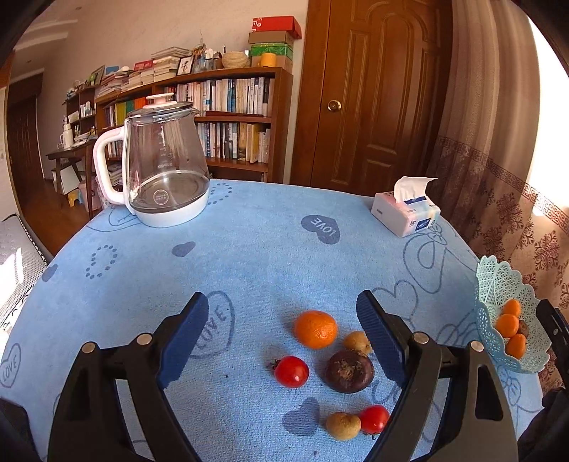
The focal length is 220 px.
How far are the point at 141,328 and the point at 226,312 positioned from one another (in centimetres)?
9.5

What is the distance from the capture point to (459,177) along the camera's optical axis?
2.212ft

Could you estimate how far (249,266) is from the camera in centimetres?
26.4

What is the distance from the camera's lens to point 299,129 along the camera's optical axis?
115.2 centimetres

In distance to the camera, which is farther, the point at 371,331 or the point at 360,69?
the point at 360,69

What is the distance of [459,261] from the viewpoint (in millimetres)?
301

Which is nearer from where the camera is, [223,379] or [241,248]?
[223,379]

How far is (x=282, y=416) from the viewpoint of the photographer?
13.2 cm

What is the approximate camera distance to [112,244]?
25.5cm

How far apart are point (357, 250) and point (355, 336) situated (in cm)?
15.5

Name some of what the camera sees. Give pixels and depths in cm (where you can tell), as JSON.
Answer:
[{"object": "glass kettle", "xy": [162, 171]}, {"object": "tissue box", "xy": [405, 213], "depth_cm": 32.9}, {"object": "dark brown fruit", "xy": [349, 370], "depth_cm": 15.0}, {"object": "round table", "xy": [249, 256], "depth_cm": 28.0}]

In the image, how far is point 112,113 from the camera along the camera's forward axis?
3.895 ft

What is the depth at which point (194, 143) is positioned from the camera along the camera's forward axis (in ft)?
1.00

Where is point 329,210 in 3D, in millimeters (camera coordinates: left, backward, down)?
(-87, -398, -45)

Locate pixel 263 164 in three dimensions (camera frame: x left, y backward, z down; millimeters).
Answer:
(101, -1118, -371)

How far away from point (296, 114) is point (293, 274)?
43.99 inches

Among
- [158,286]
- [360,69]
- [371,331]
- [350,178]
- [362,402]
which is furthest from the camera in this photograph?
[350,178]

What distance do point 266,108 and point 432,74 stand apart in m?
0.97
